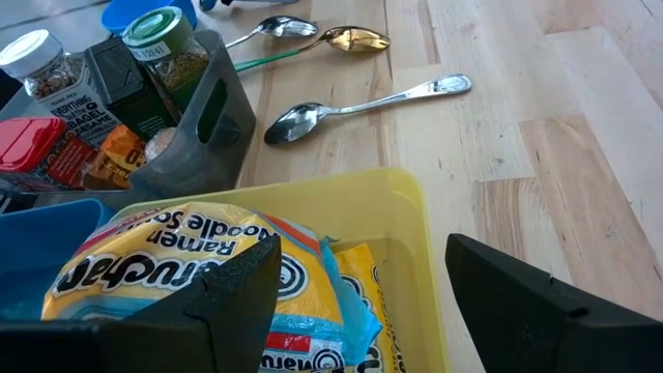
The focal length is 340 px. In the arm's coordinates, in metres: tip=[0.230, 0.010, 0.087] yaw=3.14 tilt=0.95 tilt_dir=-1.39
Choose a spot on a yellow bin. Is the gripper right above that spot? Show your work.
Yellow bin: at (409, 208)
Where the gripper would land: (396, 318)
Error right in the image ≈ 0.016 m
Error up in the image ≈ 0.049 m
Image right, in the arm's axes = (cos(yaw), sin(yaw)) = (cos(3.14), sin(3.14)) = (-1.000, 0.002)
Image up, in the arm's axes = (-sin(yaw), cos(yaw)) = (-0.002, -1.000)
Move = error right × image right + error up × image up = 0.016 × (-1.000, 0.002) + 0.049 × (-0.002, -1.000) = (-0.016, -0.049) m
Target = tip + move = (0.230, 0.010) + (-0.016, -0.049) = (0.214, -0.039) m
Distance to move = √((-0.016)² + (-0.049)²) = 0.052 m
Lined up (within 0.02 m)? 0.052 ≥ 0.02, so no
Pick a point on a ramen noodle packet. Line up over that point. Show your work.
Ramen noodle packet: at (177, 274)
Where the gripper would land: (396, 318)
Error right in the image ≈ -0.073 m
Error up in the image ≈ -0.001 m
Image right, in the arm's axes = (cos(yaw), sin(yaw)) = (cos(3.14), sin(3.14)) = (-1.000, 0.002)
Image up, in the arm's axes = (-sin(yaw), cos(yaw)) = (-0.002, -1.000)
Move = error right × image right + error up × image up = -0.073 × (-1.000, 0.002) + (-0.001) × (-0.002, -1.000) = (0.073, 0.001) m
Target = tip + move = (0.230, 0.010) + (0.073, 0.001) = (0.303, 0.011) m
Distance to move = √(0.073² + 0.001²) = 0.073 m
Lined up to begin with (within 0.02 m)? 0.073 ≥ 0.02, so no
